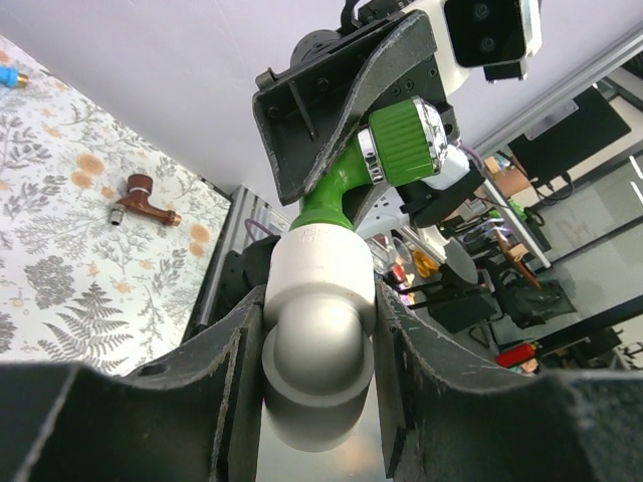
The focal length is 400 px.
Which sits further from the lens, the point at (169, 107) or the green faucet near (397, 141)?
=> point at (169, 107)
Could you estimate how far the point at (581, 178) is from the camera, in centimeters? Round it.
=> 413
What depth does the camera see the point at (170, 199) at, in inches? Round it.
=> 28
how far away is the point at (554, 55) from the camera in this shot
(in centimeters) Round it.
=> 71
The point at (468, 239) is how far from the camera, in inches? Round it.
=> 145
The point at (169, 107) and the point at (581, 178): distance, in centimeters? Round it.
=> 453
